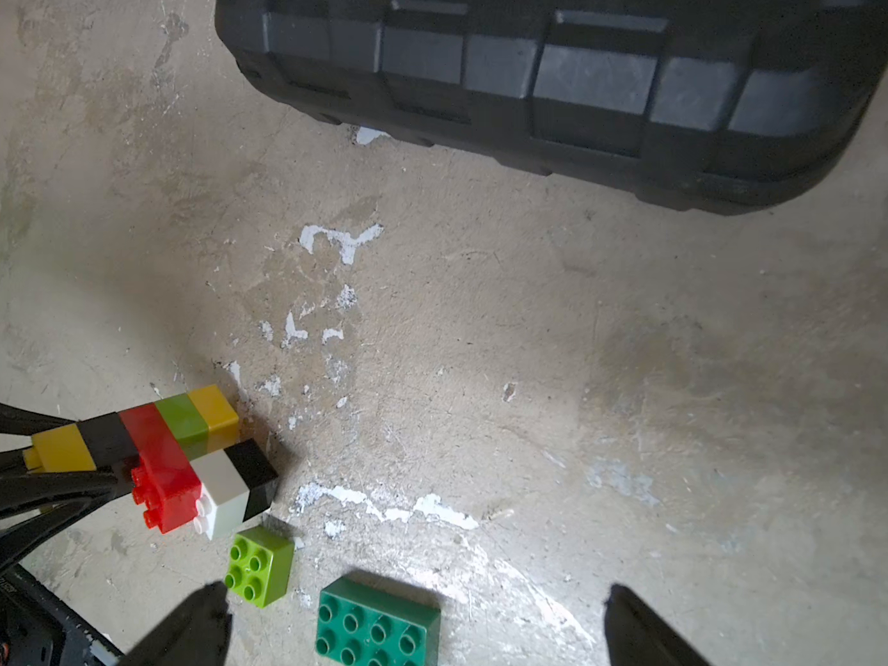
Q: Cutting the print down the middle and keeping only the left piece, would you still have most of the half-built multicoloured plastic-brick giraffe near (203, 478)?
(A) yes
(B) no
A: A
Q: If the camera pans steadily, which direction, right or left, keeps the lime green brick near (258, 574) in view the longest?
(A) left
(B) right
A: A
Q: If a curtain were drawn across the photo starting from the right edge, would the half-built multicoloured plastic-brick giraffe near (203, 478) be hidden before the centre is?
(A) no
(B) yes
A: A
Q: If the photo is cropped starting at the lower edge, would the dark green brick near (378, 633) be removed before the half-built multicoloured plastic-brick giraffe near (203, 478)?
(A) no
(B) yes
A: B
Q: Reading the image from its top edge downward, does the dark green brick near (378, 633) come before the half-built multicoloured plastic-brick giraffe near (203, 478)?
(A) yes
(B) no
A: B
